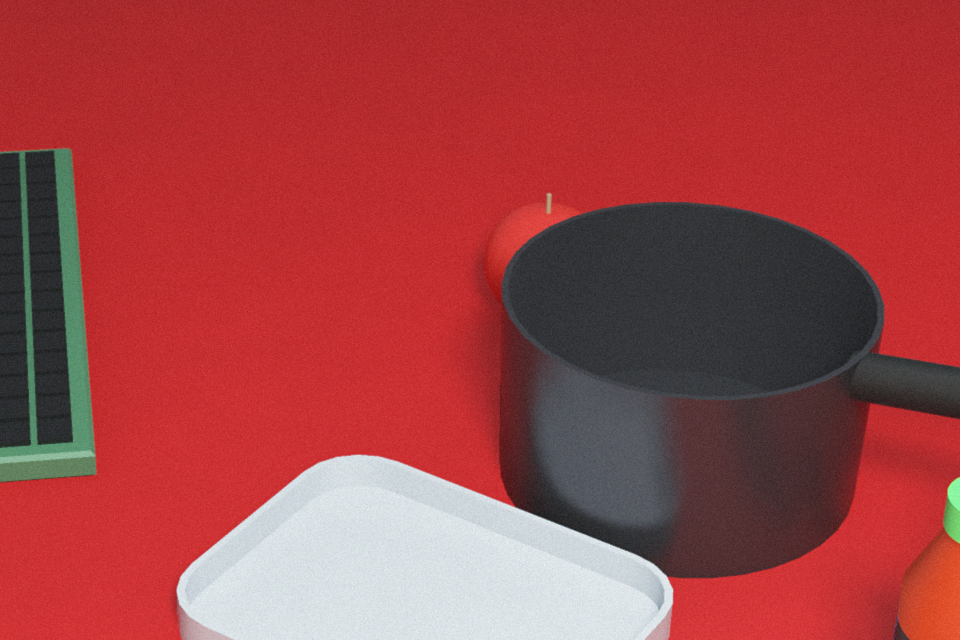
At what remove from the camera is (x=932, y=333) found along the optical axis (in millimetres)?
1232

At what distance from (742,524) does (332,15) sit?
0.61 m

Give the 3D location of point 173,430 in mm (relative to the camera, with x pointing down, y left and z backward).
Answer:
(52, 144, -1136)

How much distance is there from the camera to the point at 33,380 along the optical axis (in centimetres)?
114.3

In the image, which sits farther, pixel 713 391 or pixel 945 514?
pixel 713 391

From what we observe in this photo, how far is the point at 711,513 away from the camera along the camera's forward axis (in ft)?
3.39

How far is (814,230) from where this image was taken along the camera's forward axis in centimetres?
131.9

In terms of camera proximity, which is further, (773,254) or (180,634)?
(773,254)

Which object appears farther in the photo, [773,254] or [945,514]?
[773,254]

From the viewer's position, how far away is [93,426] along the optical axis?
1.14m

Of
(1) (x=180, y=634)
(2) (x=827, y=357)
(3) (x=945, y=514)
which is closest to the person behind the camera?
(3) (x=945, y=514)

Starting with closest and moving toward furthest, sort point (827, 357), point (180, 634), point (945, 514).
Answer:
point (945, 514) → point (180, 634) → point (827, 357)

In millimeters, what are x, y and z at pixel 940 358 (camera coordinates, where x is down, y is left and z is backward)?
(19, -231, -1211)

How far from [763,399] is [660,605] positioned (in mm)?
99

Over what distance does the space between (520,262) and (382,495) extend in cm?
12.3

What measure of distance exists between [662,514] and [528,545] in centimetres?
6.6

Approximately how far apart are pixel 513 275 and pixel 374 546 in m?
0.14

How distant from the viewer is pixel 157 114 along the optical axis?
1.41 m

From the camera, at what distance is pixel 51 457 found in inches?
43.01

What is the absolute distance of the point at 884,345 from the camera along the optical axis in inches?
48.04

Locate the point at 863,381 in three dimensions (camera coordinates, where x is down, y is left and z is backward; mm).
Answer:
(26, -163, -1028)

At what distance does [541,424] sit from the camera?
1.05 m

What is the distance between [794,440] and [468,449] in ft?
0.57
